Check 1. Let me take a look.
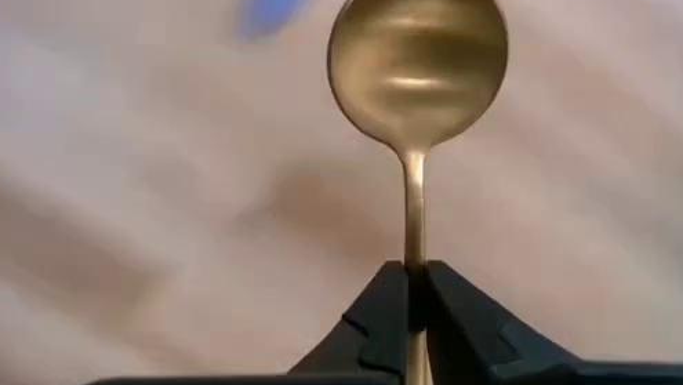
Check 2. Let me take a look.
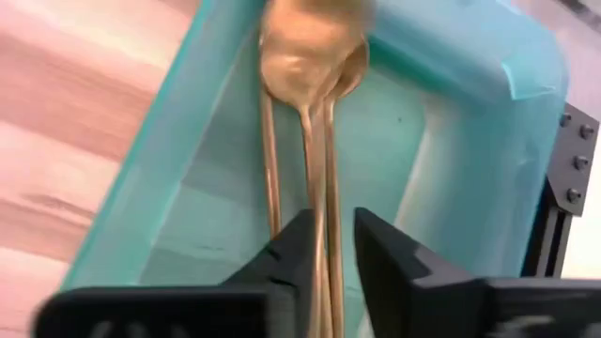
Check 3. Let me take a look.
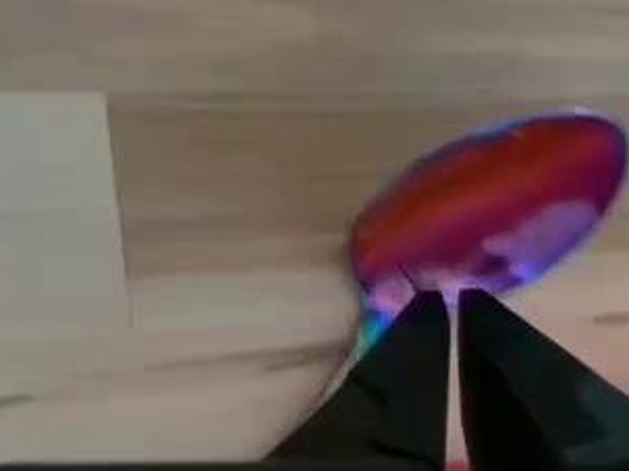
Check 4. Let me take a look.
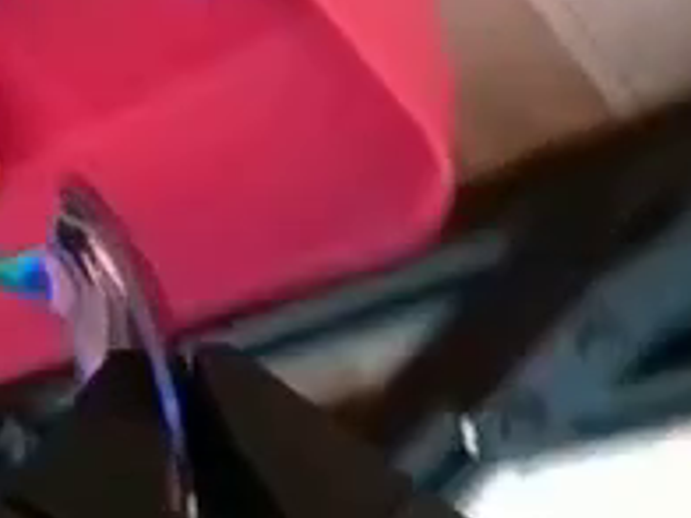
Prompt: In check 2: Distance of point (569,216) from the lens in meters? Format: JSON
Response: {"result_m": 0.179}

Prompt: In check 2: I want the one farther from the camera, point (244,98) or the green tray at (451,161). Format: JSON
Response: {"result": "green tray at (451,161)"}

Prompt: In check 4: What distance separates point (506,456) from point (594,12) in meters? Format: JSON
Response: {"result_m": 0.087}

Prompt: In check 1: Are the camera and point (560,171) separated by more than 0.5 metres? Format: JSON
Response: {"result": false}

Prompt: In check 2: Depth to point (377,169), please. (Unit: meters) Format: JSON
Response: {"result_m": 0.164}

